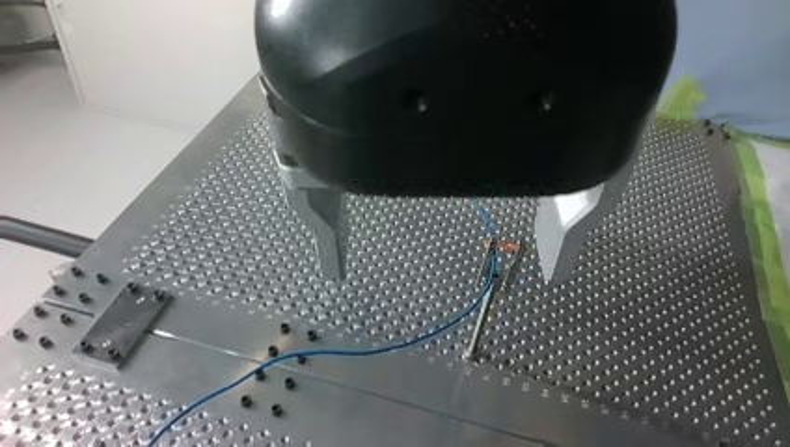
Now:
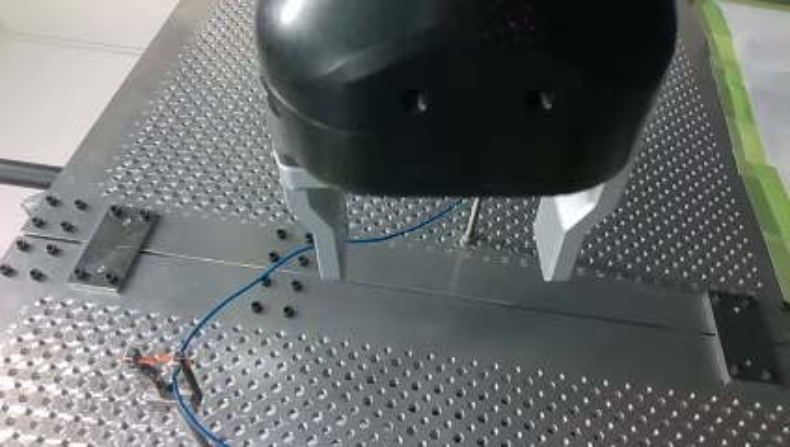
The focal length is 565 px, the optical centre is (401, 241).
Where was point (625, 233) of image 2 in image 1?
[635, 369]
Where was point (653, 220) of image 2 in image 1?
[666, 358]
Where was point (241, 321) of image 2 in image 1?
[228, 414]
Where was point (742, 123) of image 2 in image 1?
[770, 267]
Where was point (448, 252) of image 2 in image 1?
[448, 366]
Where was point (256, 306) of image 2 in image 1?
[246, 400]
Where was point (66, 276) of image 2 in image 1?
[72, 347]
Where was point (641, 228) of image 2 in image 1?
[653, 365]
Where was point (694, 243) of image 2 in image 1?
[708, 387]
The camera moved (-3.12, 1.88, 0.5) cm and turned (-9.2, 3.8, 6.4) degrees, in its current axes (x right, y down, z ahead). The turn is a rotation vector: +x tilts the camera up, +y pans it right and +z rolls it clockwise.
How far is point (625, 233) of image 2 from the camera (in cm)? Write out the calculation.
Same point in image 1: (635, 369)
Lens distortion: small
Corrected for the turn = (635, 369) rotated by (9.2, -3.8, -6.4) degrees = (595, 251)
Disparity in x = 595 - 625 = -30 px
Pixels from centre = 595 - 401 = 194 px
Depth = (focal length * move right - pixels from centre * move ahead) / disparity = (565 * (-3.12) - 194 * 0.5) / (-30) = (-1762.8 - 97) / (-30) = -1859.8 / (-30) = 62.0 cm
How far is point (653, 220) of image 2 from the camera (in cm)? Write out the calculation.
Same point in image 1: (666, 358)
Lens distortion: small
Corrected for the turn = (666, 358) rotated by (9.2, -3.8, -6.4) degrees = (624, 237)
Disparity in x = 624 - 653 = -29 px
Pixels from centre = 624 - 401 = 223 px
Depth = (focal length * move right - pixels from centre * move ahead) / disparity = (565 * (-3.12) - 223 * 0.5) / (-29) = (-1762.8 - 111.5) / (-29) = -1874.3 / (-29) = 64.6 cm
